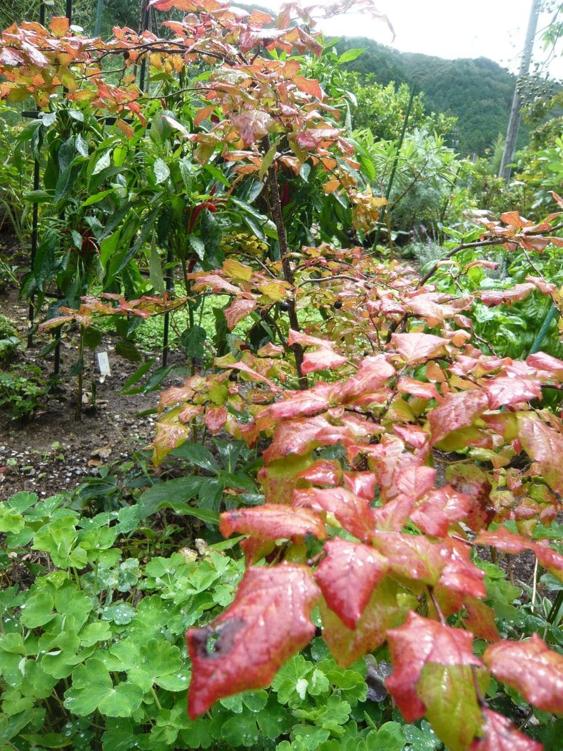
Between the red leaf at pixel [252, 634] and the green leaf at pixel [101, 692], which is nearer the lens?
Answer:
the red leaf
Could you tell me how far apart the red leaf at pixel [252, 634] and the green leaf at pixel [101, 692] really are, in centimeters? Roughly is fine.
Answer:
about 23 centimeters
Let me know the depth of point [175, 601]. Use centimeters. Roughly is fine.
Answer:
about 50 centimeters
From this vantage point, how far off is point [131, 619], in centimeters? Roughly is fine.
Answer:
about 50 centimeters
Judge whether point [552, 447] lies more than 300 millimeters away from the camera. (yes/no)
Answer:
yes
